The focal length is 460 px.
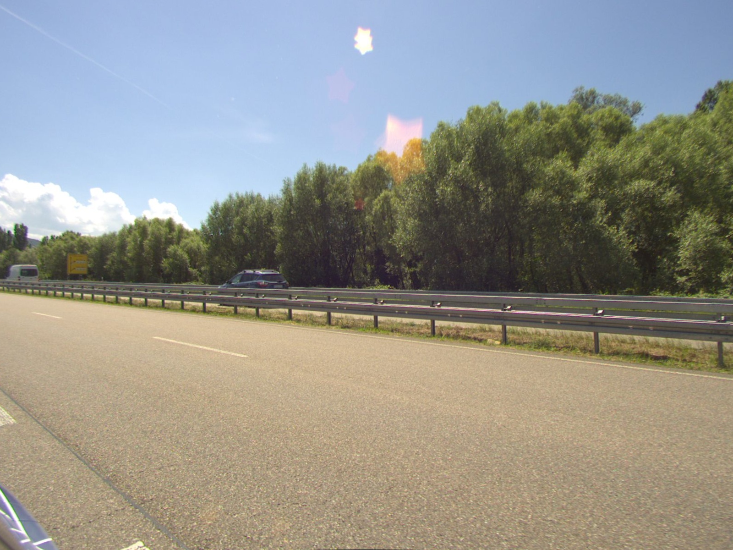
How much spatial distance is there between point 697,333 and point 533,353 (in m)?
2.69

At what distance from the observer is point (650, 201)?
26.3 metres

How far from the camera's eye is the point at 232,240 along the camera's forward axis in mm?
52650

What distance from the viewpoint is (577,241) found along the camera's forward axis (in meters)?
27.8

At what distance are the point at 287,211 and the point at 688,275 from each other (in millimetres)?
30420

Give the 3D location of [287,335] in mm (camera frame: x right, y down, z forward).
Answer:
(-2029, 1516, 11730)

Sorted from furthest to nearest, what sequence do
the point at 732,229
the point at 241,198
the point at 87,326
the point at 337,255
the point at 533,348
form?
the point at 241,198 > the point at 337,255 > the point at 732,229 > the point at 87,326 > the point at 533,348

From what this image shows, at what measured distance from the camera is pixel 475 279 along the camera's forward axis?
28317mm

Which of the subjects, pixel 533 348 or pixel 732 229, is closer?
pixel 533 348

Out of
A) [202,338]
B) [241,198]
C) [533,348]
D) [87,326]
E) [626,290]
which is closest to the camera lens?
[533,348]

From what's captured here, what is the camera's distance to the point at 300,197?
131 feet

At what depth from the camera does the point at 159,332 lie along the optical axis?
40.8 ft

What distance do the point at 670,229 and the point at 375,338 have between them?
2307 centimetres

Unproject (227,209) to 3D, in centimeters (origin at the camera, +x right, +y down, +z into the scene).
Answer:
(-1599, -729, 5235)

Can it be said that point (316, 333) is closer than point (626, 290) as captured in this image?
Yes

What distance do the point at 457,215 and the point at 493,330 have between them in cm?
1778

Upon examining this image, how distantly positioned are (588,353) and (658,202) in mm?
22143

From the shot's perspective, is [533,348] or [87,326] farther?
[87,326]

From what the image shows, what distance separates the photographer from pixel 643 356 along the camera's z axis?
8396mm

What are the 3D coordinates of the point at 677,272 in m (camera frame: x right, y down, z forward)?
(16.86, -0.15, 24.76)

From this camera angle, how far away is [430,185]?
2996cm

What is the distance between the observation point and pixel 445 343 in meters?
10.3

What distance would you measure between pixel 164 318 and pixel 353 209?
2824cm
